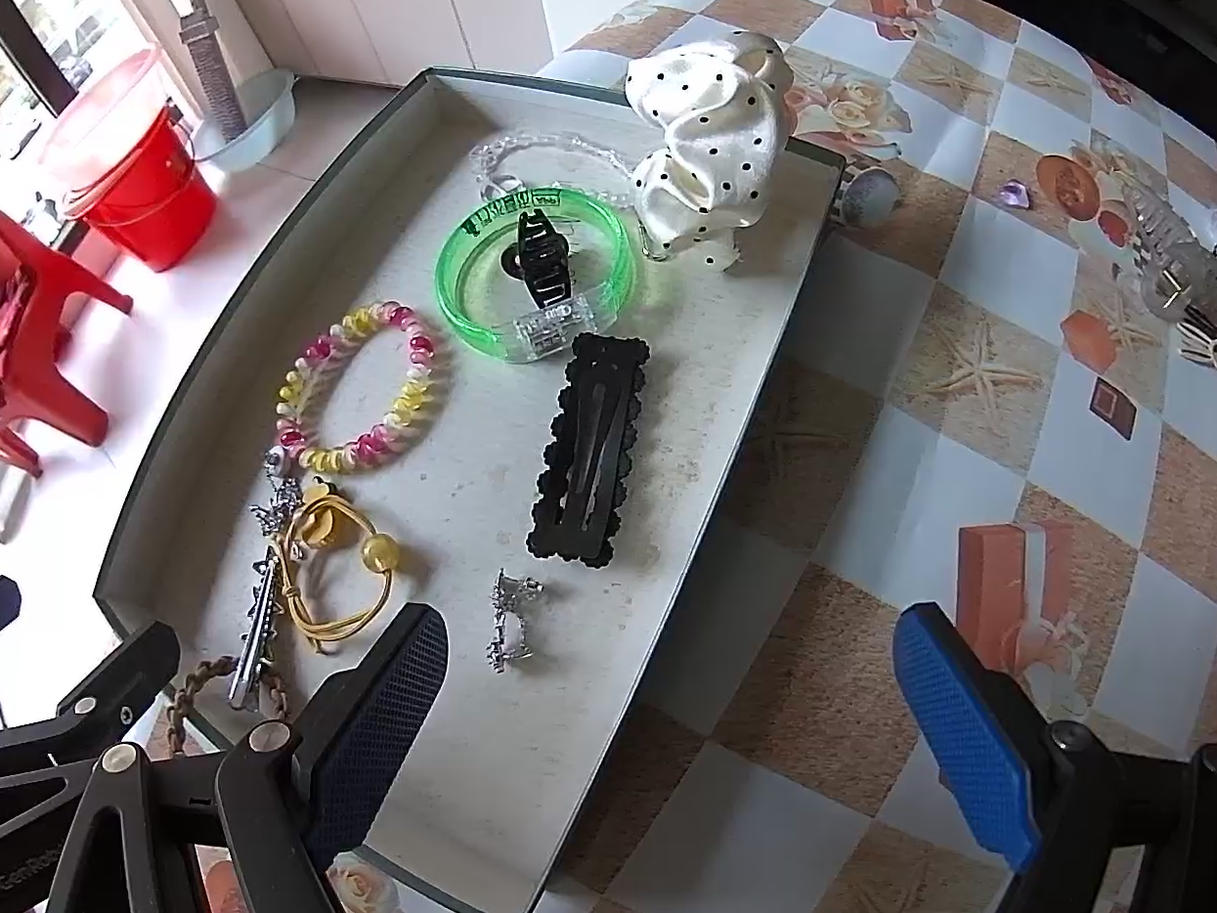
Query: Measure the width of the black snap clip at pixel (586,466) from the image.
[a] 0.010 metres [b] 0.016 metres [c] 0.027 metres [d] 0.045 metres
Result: c
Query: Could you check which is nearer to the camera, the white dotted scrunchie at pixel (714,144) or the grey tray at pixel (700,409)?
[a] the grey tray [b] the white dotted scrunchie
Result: b
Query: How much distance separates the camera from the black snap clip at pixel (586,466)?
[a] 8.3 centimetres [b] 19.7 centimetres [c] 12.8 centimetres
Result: b
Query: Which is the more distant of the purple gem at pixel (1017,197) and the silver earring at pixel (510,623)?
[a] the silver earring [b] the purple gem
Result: b
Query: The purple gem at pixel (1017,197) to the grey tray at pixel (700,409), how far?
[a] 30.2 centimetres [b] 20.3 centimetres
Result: b
